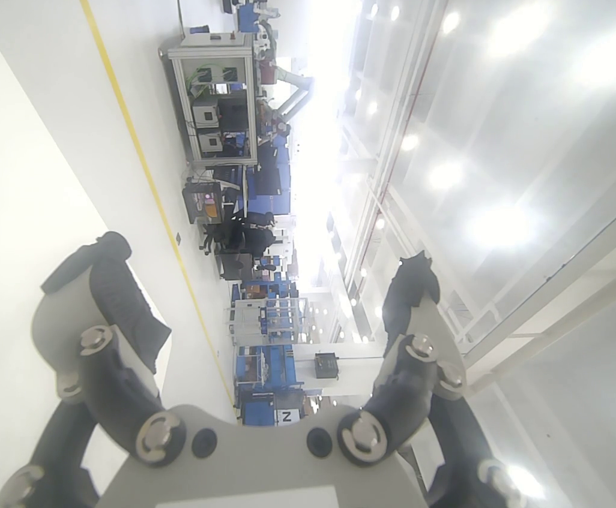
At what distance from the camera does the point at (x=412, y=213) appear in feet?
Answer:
18.1ft.
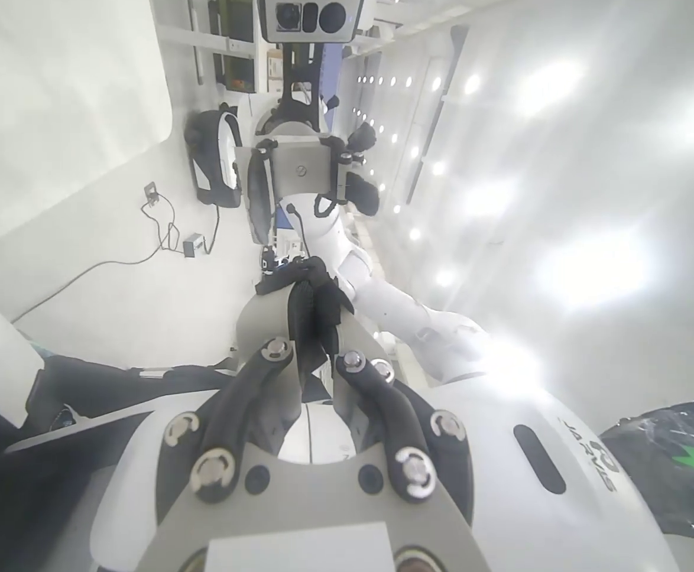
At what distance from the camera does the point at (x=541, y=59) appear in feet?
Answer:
13.3ft.
